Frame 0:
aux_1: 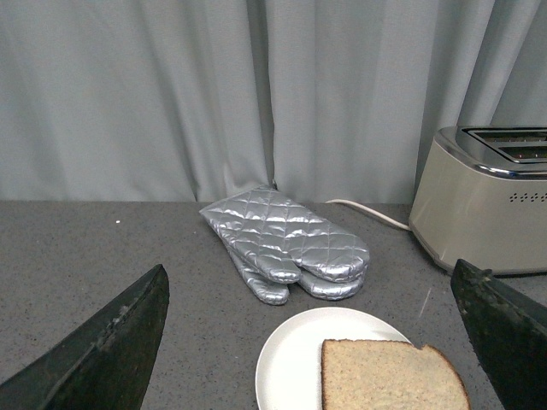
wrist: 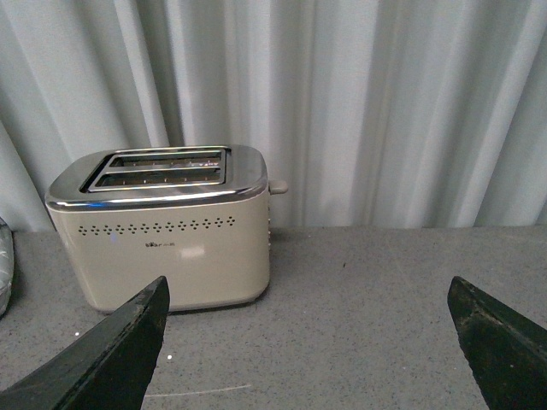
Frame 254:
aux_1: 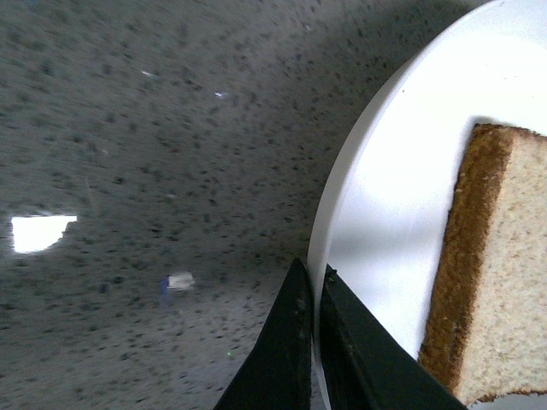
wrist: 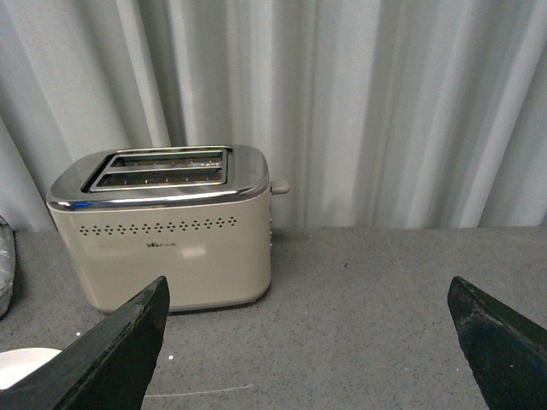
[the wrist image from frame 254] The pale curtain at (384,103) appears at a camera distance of 54.4cm.
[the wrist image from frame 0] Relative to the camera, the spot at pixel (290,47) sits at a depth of 50.2cm.
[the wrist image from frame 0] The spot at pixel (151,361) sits 8.8cm from the camera.
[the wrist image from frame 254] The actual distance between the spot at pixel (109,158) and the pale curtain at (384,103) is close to 41.8cm.
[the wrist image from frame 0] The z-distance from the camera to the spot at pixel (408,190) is 61.3cm.
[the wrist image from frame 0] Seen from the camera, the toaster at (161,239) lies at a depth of 37.7cm.
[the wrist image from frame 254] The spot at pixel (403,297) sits 47.4cm from the camera.
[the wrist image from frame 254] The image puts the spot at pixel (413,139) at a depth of 56.9cm.
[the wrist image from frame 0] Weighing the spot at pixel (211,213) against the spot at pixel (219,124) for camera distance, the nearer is the spot at pixel (211,213).
